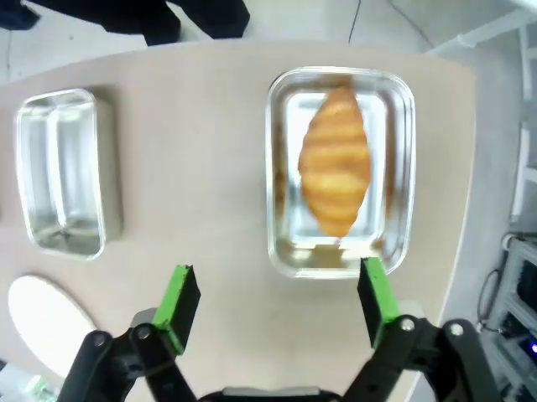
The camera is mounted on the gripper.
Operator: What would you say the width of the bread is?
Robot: approximately 6.4 centimetres
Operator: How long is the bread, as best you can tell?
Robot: approximately 13.6 centimetres
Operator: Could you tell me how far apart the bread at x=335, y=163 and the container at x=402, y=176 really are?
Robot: approximately 6.6 centimetres
